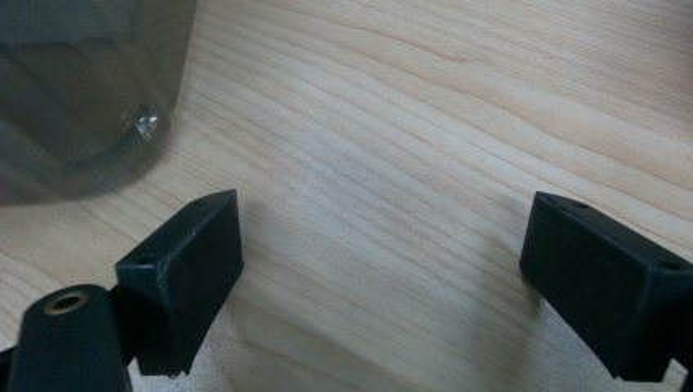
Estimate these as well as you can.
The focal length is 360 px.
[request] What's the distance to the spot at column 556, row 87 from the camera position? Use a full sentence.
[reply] The distance between the lens and the spot at column 556, row 87 is 0.132 m.
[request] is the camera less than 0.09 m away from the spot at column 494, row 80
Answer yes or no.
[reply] No.
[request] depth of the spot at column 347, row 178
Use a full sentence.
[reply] The camera sees the spot at column 347, row 178 at a depth of 0.114 m.
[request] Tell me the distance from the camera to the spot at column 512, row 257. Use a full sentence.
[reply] The spot at column 512, row 257 lies at roughly 0.102 m from the camera.
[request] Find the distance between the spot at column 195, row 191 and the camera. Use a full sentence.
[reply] The range from the camera to the spot at column 195, row 191 is 0.113 m.
